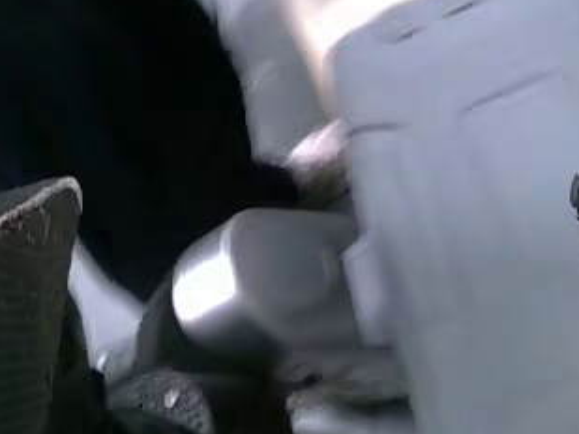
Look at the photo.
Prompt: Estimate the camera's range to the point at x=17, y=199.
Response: Roughly 3.4 in.

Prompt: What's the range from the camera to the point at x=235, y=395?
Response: Roughly 13.8 in.

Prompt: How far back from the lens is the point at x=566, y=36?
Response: Roughly 8.8 in.

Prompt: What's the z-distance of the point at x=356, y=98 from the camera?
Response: Roughly 10.4 in.

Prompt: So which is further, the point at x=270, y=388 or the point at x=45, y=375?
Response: The point at x=270, y=388.

